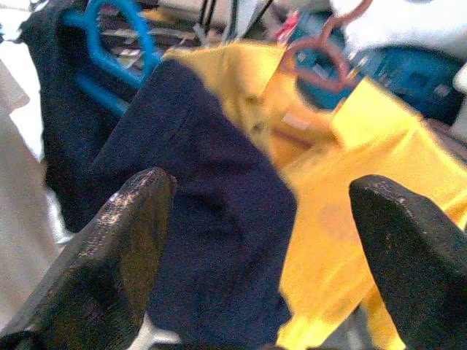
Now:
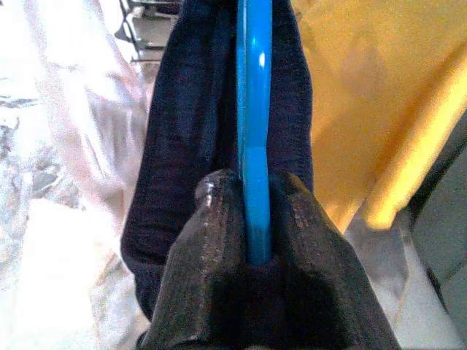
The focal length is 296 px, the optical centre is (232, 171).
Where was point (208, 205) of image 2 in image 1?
moved
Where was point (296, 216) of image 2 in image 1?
on the gripper
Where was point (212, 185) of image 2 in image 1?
moved
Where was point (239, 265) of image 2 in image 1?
on the gripper
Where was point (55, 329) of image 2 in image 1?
out of view
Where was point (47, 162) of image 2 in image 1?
out of view
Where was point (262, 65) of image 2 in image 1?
moved
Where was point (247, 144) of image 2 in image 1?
moved
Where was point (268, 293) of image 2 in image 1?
moved
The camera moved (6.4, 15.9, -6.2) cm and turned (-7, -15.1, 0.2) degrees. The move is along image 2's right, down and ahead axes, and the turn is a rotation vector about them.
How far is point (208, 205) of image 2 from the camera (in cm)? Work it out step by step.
Same point in image 1: it moved, so can't triangulate
Depth ≈ 7.1 cm
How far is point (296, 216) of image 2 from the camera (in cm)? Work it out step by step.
Same point in image 1: it moves with the camera, so can't triangulate
Depth ≈ 6.9 cm
